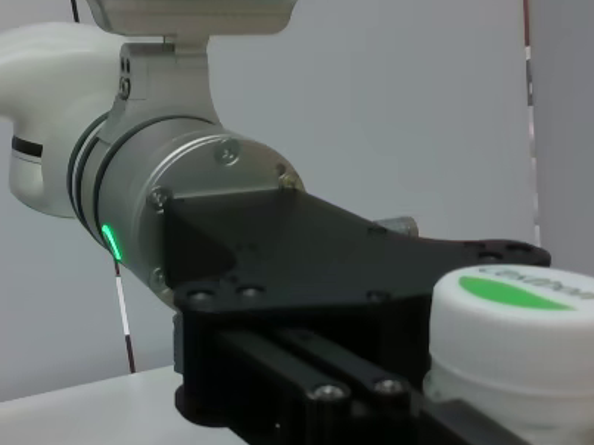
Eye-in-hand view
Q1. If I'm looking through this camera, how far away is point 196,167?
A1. Its depth is about 0.276 metres.

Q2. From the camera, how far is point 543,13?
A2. Point 543,13 sits about 0.805 metres away.

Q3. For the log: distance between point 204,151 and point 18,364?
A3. Looks like 0.570 metres.

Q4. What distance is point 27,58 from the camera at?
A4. That's 0.345 metres.

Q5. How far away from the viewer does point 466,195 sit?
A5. It's roughly 0.862 metres from the lens.

